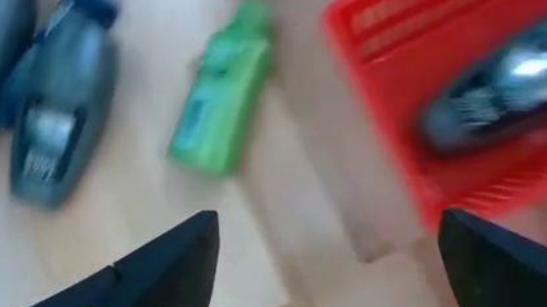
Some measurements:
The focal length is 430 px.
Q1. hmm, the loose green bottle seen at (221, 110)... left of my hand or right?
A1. left

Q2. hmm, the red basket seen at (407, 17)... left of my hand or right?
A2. right

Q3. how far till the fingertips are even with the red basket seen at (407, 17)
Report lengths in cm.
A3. roughly 13.3cm

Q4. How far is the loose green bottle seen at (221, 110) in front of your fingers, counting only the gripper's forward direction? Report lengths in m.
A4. roughly 0.127m

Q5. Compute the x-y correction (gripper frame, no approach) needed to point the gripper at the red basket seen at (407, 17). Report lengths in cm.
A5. right: 4.4cm, then up: 4.9cm

